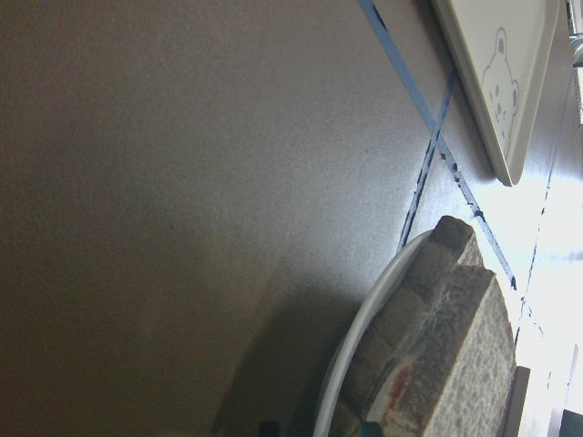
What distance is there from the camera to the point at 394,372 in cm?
16.8

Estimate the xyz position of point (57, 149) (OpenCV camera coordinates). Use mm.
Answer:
(-58, -18, 105)

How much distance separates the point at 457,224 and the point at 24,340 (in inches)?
6.91

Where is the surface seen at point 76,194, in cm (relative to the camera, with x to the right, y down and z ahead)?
(-5.6, -0.7, 11.0)

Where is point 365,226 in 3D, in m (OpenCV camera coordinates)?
(0.039, 0.003, 0.224)

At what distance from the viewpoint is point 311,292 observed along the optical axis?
0.19 m

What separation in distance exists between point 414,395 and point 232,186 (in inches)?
4.15

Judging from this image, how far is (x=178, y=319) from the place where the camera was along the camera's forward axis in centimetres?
13.9

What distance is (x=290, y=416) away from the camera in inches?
7.51

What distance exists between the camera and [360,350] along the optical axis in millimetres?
174

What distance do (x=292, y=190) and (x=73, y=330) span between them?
0.313 ft

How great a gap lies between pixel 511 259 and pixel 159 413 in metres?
0.45

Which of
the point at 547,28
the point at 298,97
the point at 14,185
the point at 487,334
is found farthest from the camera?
the point at 547,28

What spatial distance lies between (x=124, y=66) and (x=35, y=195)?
0.04 meters

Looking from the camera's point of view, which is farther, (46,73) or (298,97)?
(298,97)

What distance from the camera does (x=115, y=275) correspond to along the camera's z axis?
12.0cm

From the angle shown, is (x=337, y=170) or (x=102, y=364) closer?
(x=102, y=364)

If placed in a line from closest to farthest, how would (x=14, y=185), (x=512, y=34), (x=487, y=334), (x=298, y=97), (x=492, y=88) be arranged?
(x=14, y=185) < (x=298, y=97) < (x=487, y=334) < (x=492, y=88) < (x=512, y=34)

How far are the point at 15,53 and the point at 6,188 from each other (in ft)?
0.10

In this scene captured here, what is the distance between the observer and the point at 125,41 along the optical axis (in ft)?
0.38

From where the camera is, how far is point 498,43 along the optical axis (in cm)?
36.2

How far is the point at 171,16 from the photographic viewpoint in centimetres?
12.5

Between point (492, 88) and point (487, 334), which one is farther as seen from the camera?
point (492, 88)
